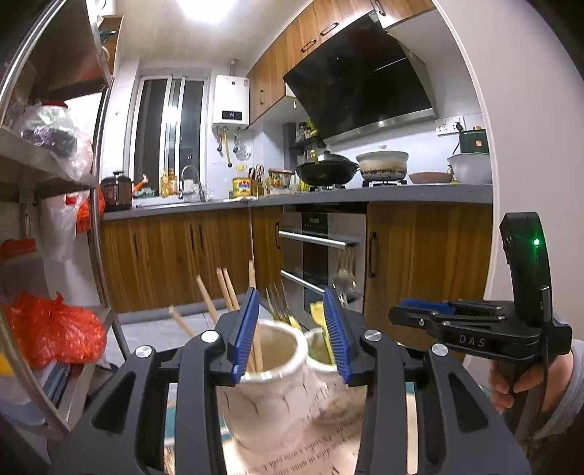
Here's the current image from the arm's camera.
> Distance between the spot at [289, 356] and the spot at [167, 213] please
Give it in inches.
Approximately 55.6 inches.
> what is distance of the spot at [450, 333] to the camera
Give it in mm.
Approximately 112 millimetres.
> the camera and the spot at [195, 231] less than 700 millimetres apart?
No.
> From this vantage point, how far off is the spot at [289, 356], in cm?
Approximately 18.8 centimetres.
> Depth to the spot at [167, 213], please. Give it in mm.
Approximately 1318 millimetres.
